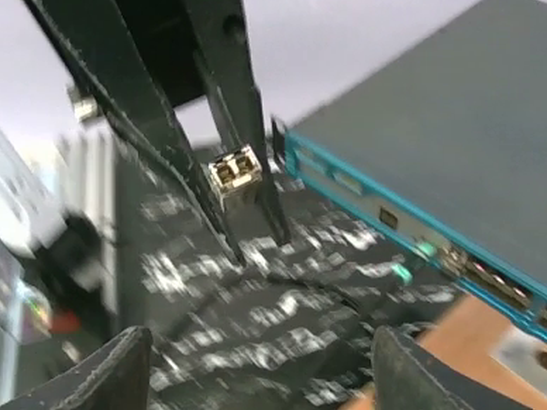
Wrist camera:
Operator: What's the remaining forward stroke to the module located at (530, 151) in centimetres?
Robot: 22.8
Operator: Left or right of the gripper: the module located at (530, 151)?
Robot: right
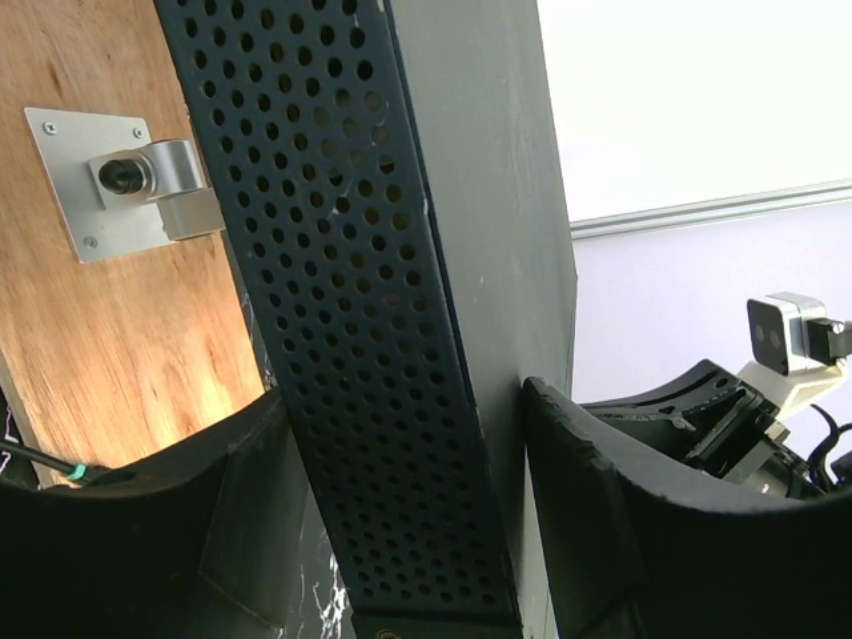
Operator: What's the remaining forward stroke to the metal bracket located at (131, 193) in centimetres?
Robot: 21.4
Operator: Left or right of the gripper: the metal bracket located at (131, 193)?
Robot: left
